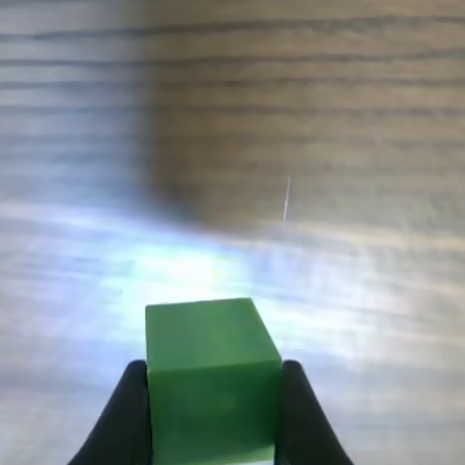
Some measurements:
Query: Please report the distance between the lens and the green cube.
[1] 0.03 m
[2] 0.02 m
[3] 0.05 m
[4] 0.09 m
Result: [4] 0.09 m
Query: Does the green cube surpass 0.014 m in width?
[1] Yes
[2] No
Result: [1] Yes
